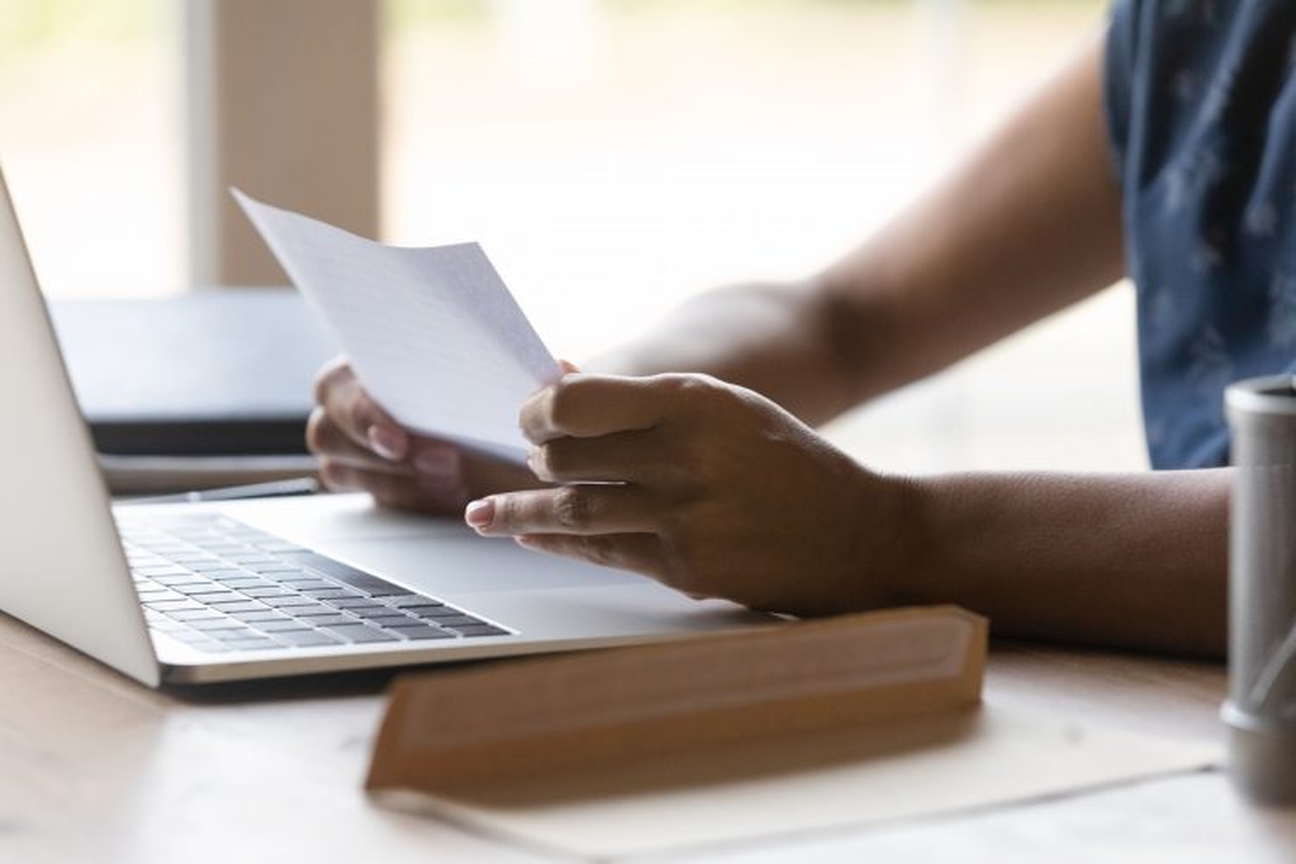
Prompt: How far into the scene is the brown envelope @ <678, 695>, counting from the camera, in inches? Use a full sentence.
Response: The depth of the brown envelope @ <678, 695> is 36.3 in.

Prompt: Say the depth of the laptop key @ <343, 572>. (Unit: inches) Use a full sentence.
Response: The estimated depth of the laptop key @ <343, 572> from the camera is 44.5 in.

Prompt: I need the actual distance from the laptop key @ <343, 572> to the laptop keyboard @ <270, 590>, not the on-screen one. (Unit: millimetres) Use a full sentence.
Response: Measured in 3D, the distance from the laptop key @ <343, 572> to the laptop keyboard @ <270, 590> is 38 mm.

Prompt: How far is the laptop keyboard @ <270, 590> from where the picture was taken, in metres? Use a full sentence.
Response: The distance from the camera to the laptop keyboard @ <270, 590> is 1.100 m.

